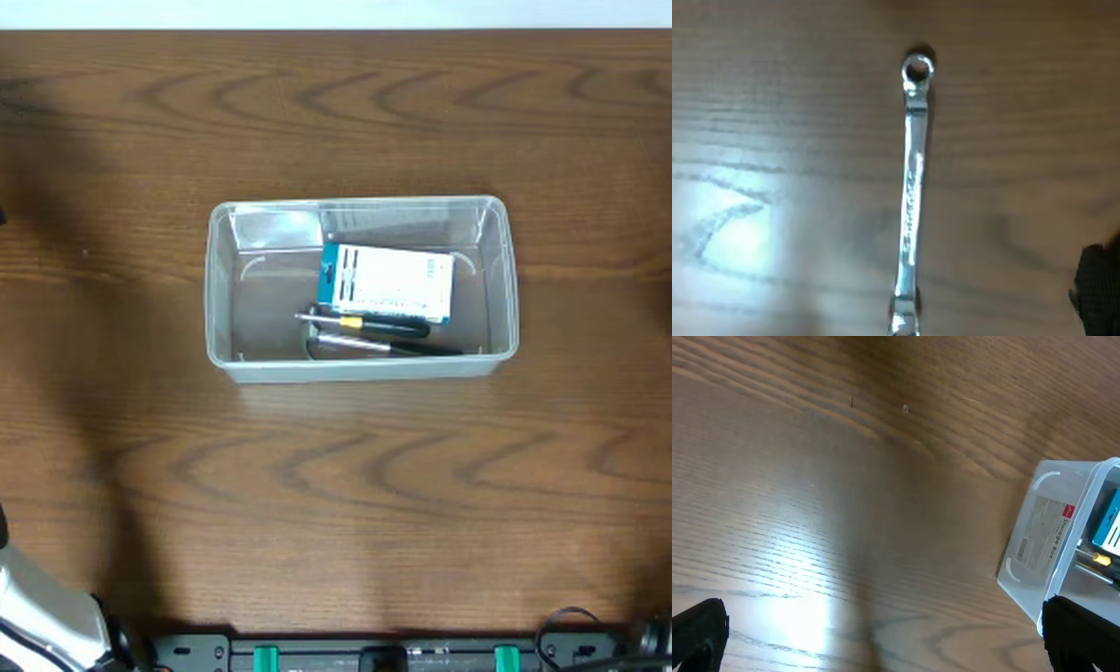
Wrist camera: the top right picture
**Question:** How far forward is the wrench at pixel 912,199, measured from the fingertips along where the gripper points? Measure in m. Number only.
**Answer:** 0.116

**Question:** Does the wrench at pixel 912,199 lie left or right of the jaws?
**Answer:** right

